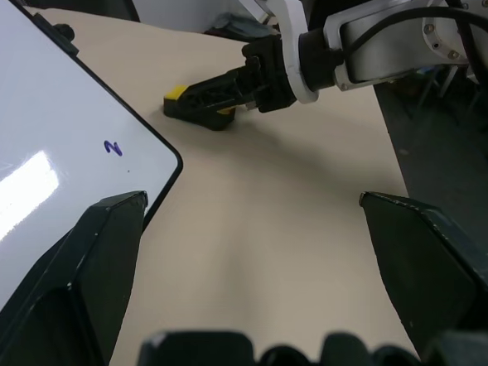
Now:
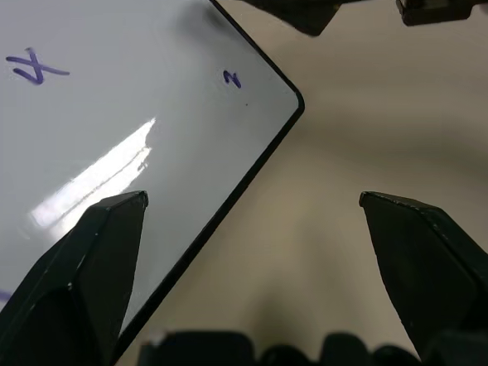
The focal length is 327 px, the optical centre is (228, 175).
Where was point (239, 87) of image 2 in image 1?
[120, 155]
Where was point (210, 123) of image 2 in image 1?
[94, 195]
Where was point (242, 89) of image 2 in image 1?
[123, 157]
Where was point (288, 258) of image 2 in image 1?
[174, 310]
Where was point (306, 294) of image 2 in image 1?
hidden
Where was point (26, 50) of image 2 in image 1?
out of view
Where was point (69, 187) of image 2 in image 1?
out of view
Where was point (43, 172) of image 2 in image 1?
out of view
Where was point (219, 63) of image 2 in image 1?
[100, 134]
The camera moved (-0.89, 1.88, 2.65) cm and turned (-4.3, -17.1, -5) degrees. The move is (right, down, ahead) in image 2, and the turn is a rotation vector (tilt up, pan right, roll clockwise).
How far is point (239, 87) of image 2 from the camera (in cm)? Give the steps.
Same point in image 1: (120, 155)
Lens distortion: small
With the camera's turn undone = (120, 155) rotated by (4.3, 17.1, 5) degrees = (224, 127)
Shift in y = 127 - 87 = 40 px
Pixels from centre = 127 - 175 = -48 px
Depth = (focal length * move down - pixels from centre * move ahead) / shift = (327 * 1.88 - (-48) * 2.65) / 40 = (614.76 - (-127.2)) / 40 = 741.96 / 40 = 18.5 cm
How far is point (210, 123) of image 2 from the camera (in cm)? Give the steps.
Same point in image 1: (94, 195)
Lens distortion: small
With the camera's turn undone = (94, 195) rotated by (4.3, 17.1, 5) degrees = (198, 163)
Shift in y = 163 - 123 = 40 px
Pixels from centre = 163 - 175 = -12 px
Depth = (focal length * move down - pixels from centre * move ahead) / shift = (327 * 1.88 - (-12) * 2.65) / 40 = (614.76 - (-31.8)) / 40 = 646.56 / 40 = 16.2 cm
